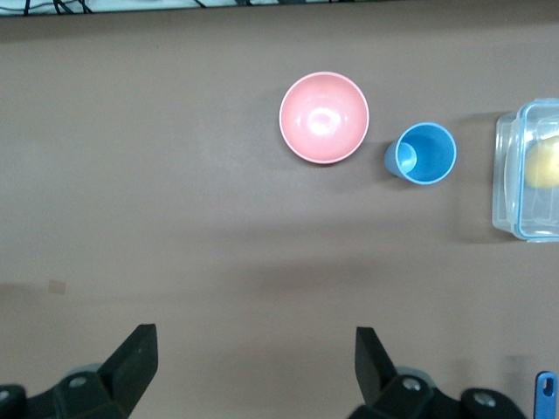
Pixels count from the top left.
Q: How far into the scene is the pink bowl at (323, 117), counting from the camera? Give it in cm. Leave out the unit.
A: 55.1
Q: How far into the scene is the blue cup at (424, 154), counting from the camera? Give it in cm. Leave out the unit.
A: 53.8
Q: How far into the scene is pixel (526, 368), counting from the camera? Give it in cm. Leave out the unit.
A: 59.1
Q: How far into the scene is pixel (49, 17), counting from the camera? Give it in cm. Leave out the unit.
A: 56.0
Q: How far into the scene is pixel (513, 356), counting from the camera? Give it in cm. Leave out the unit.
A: 59.0
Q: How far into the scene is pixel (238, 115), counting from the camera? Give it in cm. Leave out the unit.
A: 56.7
